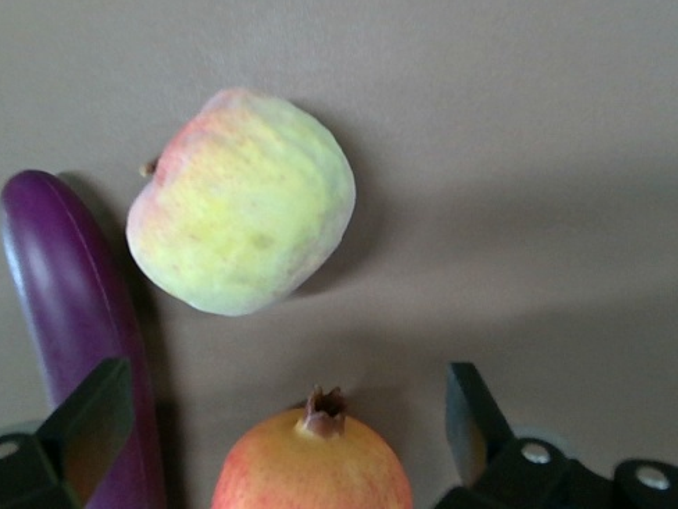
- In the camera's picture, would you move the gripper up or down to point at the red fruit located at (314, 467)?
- down
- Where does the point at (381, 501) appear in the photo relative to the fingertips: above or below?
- below
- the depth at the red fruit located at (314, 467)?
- around 7.1 inches
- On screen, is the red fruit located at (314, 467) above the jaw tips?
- no
